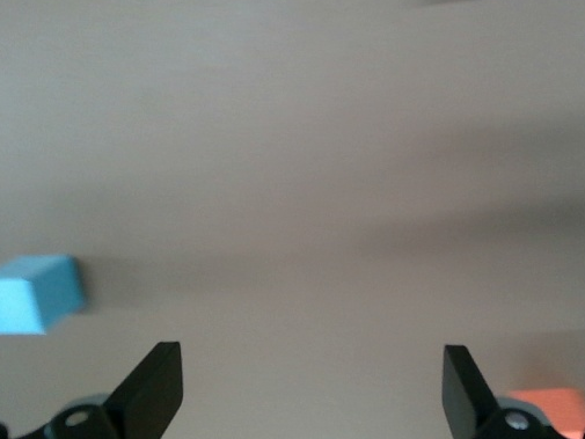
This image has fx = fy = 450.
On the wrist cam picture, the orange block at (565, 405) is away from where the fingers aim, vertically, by 0.18 m down.
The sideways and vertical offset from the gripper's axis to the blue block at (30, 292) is 0.29 m left and 0.07 m down.
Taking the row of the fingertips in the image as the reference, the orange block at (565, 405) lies below it.
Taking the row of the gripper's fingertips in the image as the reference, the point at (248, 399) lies below it.
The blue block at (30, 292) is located 0.40 m from the end effector's fingertips.
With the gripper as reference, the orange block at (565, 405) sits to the right.
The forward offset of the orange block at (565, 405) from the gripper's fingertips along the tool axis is 0.25 m.
